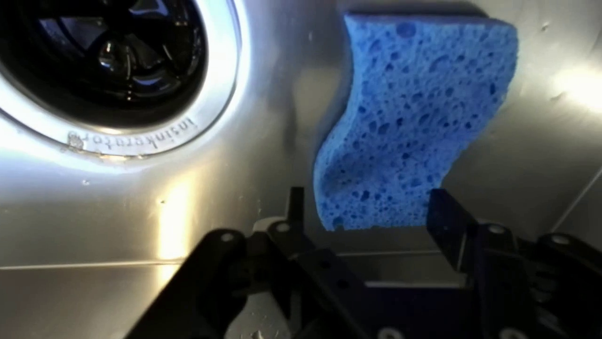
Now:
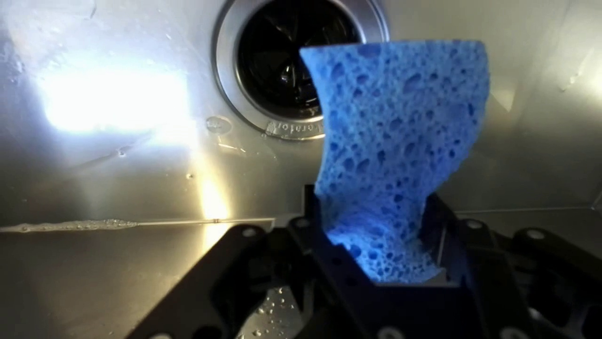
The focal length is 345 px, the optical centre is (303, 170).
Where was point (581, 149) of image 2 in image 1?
[527, 180]
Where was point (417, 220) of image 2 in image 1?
moved
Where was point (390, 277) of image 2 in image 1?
out of view
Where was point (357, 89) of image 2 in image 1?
moved
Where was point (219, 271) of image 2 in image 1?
on the gripper
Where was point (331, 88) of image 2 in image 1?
moved
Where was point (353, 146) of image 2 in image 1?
moved
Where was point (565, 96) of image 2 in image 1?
[510, 111]
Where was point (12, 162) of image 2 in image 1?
out of view
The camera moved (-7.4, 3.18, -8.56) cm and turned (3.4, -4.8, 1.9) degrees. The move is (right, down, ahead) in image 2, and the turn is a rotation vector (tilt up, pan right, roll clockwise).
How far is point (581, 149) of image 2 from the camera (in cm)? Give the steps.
Match in image 1: (527, 180)
Lens distortion: small
Without the rotation = (527, 180) rotated by (-3.4, 4.8, -1.9) degrees = (572, 193)
Shift in y = 193 − 149 = 44 px
Pixels from centre = 193 − 170 = 23 px
Depth = (focal length × move down − pixels from centre × move ahead) / shift = (345 × 3.18 − 23 × (-8.56)) / 44 = (1097.1 − (-196.88)) / 44 = 1293.98 / 44 = 29.4 cm
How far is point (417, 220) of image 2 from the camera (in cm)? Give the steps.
Match in image 1: it moved, so can't triangulate
Depth ≈ 15.6 cm
